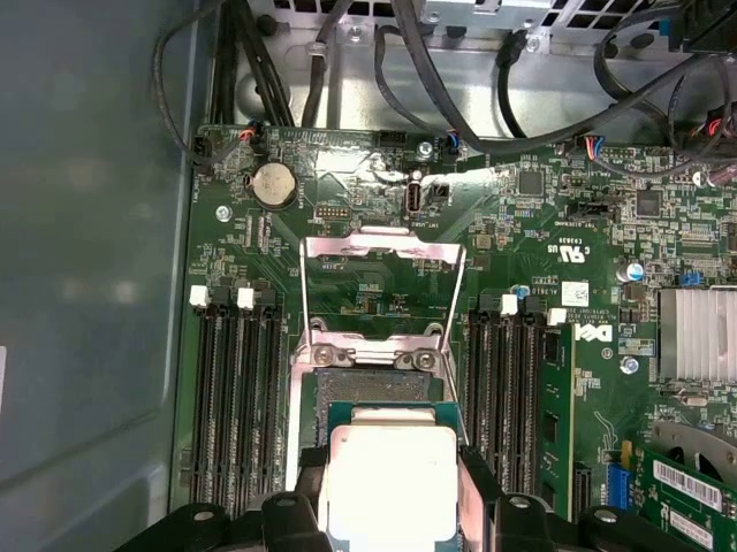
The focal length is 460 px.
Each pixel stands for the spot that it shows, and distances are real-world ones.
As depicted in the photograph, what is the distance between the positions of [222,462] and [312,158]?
148 millimetres

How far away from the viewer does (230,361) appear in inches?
8.22

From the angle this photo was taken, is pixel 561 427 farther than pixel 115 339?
Yes

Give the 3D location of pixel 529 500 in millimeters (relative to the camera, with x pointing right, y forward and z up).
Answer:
(38, 107, -52)

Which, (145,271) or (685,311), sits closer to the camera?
(145,271)

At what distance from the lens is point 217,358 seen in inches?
8.25

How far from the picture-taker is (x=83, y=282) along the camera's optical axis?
0.142 meters

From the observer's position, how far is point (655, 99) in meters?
0.223

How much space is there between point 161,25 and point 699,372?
27.4 cm

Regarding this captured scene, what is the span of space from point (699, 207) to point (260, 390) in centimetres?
22.8

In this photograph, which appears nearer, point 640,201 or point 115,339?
point 115,339

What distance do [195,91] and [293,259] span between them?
3.71 inches

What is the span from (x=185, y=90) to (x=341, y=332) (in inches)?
5.26

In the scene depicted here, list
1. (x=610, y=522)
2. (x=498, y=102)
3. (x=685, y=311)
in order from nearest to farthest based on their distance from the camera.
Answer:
(x=610, y=522), (x=685, y=311), (x=498, y=102)

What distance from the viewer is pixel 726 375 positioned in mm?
203

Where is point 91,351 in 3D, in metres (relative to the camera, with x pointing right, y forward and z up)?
(-0.089, 0.148, -0.023)

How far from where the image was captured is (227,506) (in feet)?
0.669

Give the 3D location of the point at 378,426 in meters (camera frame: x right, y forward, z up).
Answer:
(0.004, 0.151, -0.048)

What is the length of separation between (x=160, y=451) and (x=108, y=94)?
0.147 metres

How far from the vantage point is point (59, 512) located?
0.443 feet

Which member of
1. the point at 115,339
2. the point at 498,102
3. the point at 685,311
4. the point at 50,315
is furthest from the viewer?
the point at 498,102

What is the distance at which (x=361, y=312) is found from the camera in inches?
8.43

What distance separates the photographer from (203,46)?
22.4 cm
